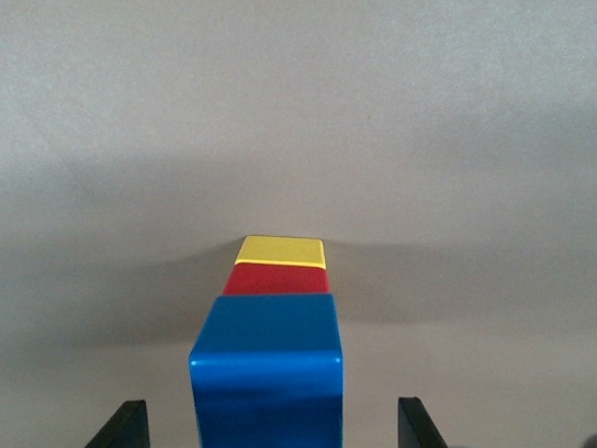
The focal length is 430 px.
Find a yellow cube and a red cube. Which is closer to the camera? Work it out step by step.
Yellow cube: at (279, 250), depth ~ 24.7 cm
Red cube: at (274, 280), depth ~ 20.4 cm
Compare the depths: 20.4 < 24.7
Answer: red cube
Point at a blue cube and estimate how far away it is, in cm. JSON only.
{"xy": [268, 396], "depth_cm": 13.6}
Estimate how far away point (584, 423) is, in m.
0.32
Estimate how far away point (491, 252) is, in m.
0.28
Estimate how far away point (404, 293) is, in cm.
28.4
